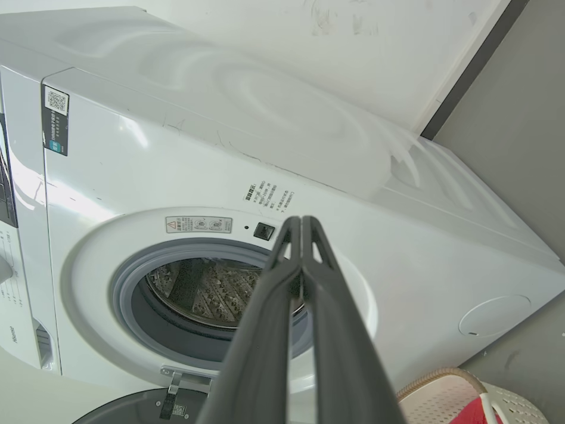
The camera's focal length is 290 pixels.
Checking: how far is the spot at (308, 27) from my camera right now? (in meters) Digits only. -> 0.761
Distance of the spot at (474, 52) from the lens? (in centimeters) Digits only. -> 73.8
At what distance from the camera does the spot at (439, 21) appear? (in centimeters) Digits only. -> 72.2
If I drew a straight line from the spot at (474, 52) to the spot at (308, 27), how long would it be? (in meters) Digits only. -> 0.449
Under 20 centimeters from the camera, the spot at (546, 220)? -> No.
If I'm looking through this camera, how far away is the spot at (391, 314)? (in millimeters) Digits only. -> 440
